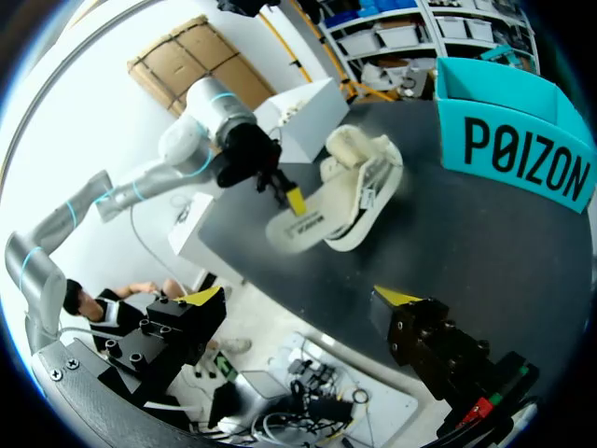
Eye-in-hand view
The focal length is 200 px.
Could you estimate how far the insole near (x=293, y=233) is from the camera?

0.292 meters

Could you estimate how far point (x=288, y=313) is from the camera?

1.153 meters

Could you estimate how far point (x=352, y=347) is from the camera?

0.244 meters

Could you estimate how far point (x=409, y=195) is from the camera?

0.326 meters

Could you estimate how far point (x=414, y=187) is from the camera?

0.328 meters

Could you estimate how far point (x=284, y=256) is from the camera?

0.416 meters

